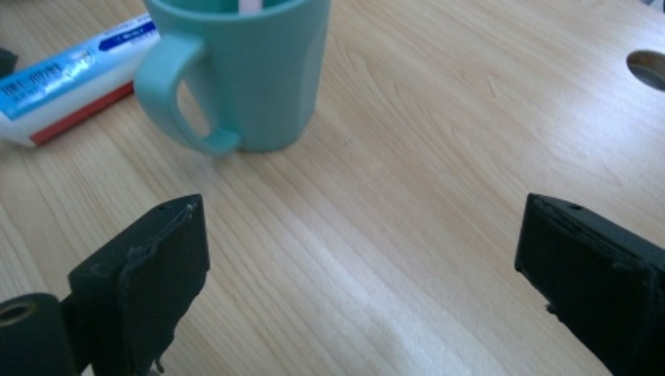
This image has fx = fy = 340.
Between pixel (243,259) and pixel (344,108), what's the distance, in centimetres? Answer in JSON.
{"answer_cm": 12.3}
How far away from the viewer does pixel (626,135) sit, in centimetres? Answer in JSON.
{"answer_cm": 24.2}
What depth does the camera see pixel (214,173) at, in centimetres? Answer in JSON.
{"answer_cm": 21.1}
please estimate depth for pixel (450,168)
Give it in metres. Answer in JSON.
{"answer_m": 0.221}
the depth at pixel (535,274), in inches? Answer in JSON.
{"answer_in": 3.2}
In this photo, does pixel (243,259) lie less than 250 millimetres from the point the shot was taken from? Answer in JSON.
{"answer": true}
